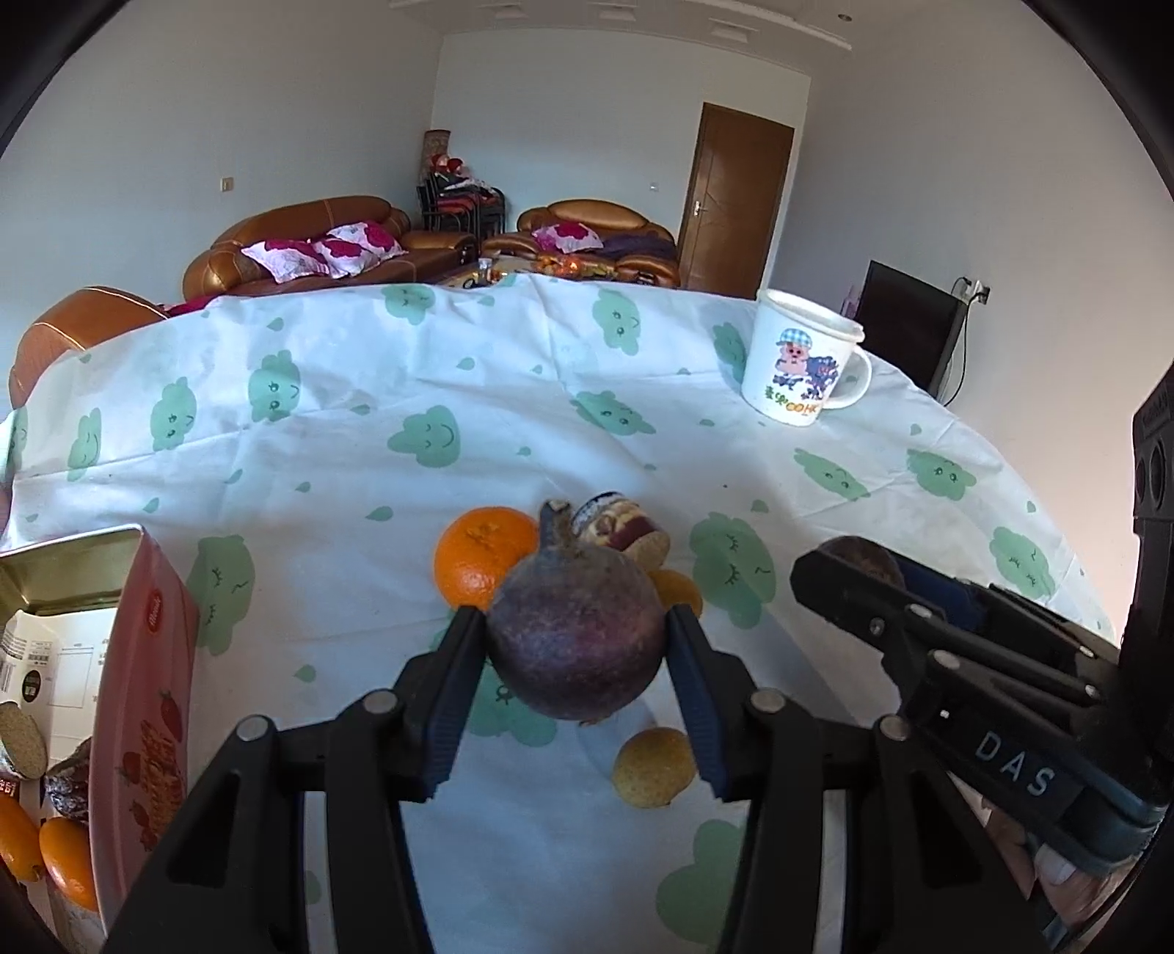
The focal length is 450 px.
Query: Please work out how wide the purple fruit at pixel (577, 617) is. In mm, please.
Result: 44
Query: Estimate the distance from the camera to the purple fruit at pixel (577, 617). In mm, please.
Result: 98
